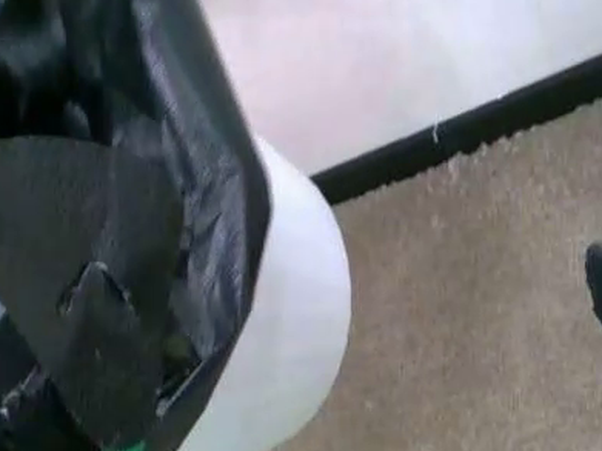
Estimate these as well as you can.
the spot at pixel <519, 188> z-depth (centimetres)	58.9
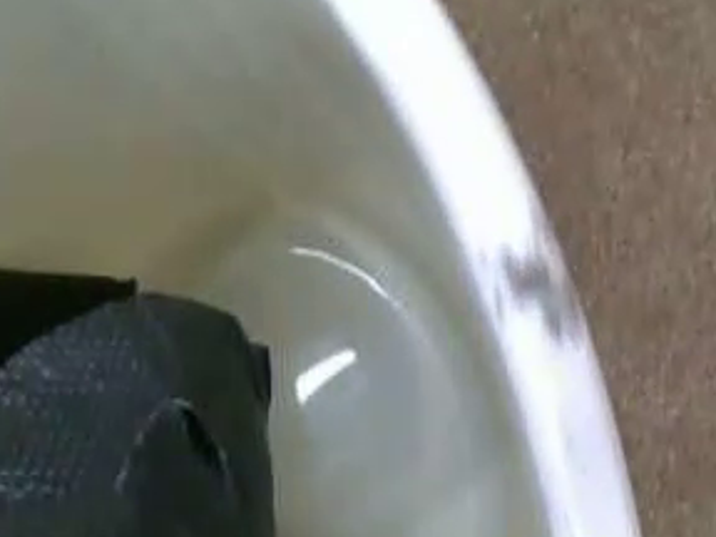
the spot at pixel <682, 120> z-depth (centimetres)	35.4
